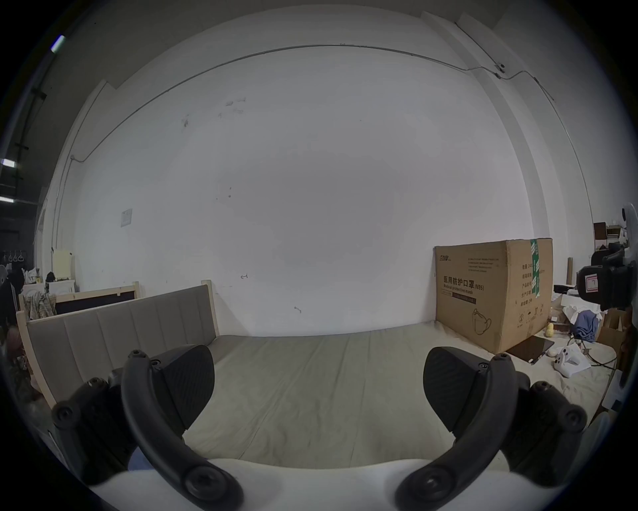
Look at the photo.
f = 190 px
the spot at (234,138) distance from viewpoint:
1150 millimetres.
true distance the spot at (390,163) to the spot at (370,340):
1113 millimetres.
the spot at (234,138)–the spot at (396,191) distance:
1237 millimetres.
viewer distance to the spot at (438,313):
1070 millimetres.
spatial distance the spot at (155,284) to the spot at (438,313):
2149 millimetres.
